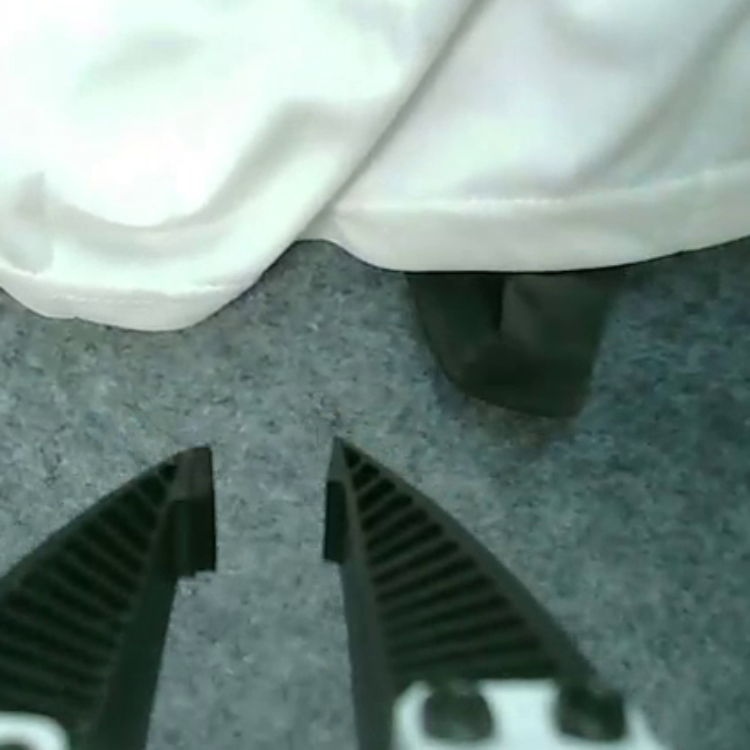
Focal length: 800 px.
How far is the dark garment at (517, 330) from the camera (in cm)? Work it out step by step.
Physical span: about 3.4 cm
Opposite edges: (516, 274), (520, 412)
Span in pixels = sqrt((520 - 516)^2 + (412 - 274)^2) = 138 px
Depth = focal length * physical span / span in pixels = 800 * 3.4 / 138 = 19.7 cm
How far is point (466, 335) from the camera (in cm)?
19.1
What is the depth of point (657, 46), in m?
0.15
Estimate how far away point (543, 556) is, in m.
0.21
